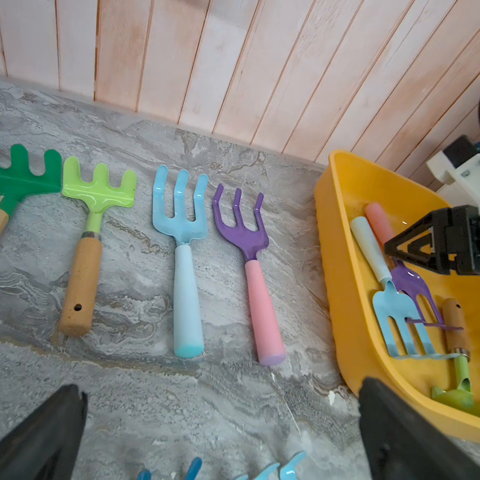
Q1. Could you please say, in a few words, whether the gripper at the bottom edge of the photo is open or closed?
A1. It is open

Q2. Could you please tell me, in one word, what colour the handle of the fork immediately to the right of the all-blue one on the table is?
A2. Pink

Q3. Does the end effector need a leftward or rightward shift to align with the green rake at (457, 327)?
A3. The green rake at (457, 327) is positioned to the gripper's right.

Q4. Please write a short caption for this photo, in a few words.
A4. Colourful toy garden tools beside a bin

